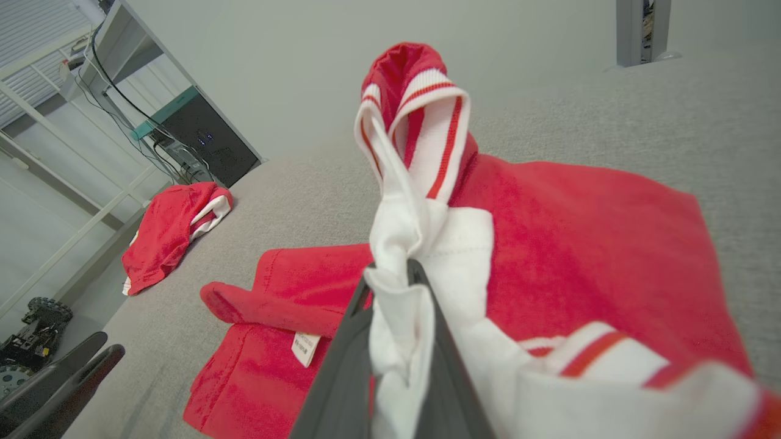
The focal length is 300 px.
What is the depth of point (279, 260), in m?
0.219
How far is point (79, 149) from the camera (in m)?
2.155
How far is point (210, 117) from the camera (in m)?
1.576
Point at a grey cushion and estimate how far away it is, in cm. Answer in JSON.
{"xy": [671, 121], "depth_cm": 16.8}
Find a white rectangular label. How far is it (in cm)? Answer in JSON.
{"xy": [305, 340], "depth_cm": 17.1}
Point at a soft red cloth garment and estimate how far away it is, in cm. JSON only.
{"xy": [188, 209], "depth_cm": 41.7}
